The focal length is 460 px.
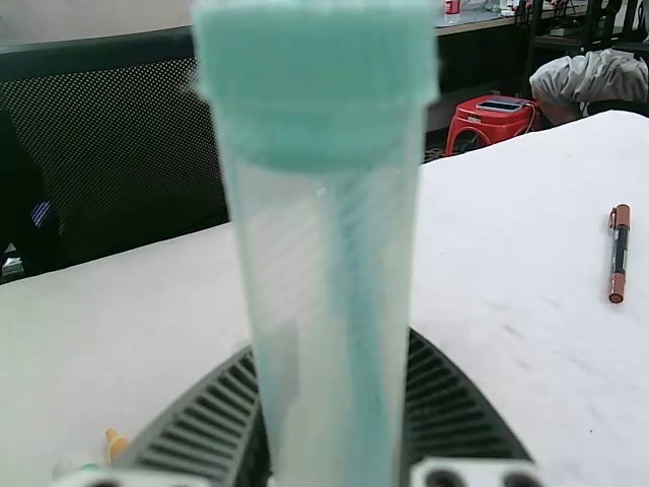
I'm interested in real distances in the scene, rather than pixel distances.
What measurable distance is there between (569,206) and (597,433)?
263 mm

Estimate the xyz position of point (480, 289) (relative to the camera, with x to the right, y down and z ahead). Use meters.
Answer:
(0.117, 0.034, 0.347)

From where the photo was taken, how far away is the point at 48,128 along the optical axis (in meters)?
0.578

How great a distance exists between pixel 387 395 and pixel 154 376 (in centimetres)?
21.8

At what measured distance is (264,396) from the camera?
14.0 cm

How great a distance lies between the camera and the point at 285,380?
13.3 cm

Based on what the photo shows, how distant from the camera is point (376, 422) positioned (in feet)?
0.453

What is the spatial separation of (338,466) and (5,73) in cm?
60.2

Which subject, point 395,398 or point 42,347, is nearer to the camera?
point 395,398

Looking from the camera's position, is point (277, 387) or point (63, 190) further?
point (63, 190)

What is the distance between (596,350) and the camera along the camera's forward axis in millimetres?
284

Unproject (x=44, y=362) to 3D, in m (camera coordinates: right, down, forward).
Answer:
(-0.202, 0.085, 0.330)

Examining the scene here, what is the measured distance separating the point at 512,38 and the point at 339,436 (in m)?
2.491

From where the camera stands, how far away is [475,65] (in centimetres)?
223.3

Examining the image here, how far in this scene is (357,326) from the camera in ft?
0.418

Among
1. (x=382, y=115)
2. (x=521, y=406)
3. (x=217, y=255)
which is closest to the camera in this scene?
(x=382, y=115)

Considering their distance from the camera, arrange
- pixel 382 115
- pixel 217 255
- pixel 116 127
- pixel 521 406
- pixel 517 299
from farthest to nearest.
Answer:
pixel 116 127
pixel 217 255
pixel 517 299
pixel 521 406
pixel 382 115

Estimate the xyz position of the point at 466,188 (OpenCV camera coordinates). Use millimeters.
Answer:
(153, -61, 497)

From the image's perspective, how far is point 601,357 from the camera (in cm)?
27.9

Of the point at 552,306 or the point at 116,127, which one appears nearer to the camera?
the point at 552,306

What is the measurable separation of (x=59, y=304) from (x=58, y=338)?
4.9 cm

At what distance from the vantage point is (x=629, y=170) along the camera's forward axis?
49.3cm

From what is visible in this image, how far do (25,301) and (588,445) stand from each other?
1.415ft
